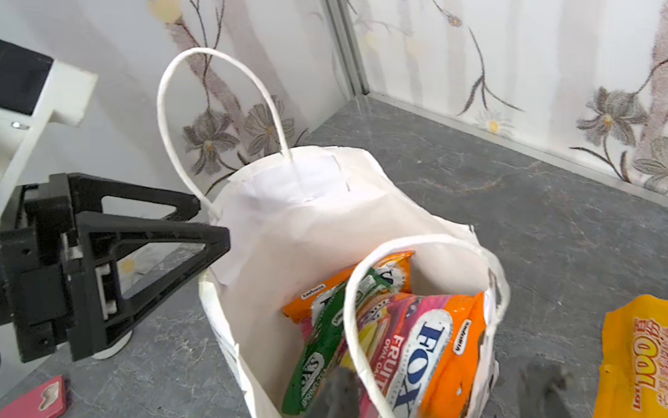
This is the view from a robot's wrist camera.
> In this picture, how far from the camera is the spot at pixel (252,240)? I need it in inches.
About 14.5 in.
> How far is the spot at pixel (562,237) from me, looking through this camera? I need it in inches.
The spot at pixel (562,237) sits about 20.1 in away.
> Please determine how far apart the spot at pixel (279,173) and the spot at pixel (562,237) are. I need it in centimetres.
It comes to 37.9 cm.
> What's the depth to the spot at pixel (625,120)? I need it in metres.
I'd say 0.495 m.
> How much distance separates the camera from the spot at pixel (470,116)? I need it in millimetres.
Depth: 707 mm.
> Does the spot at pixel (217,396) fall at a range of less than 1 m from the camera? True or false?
True.
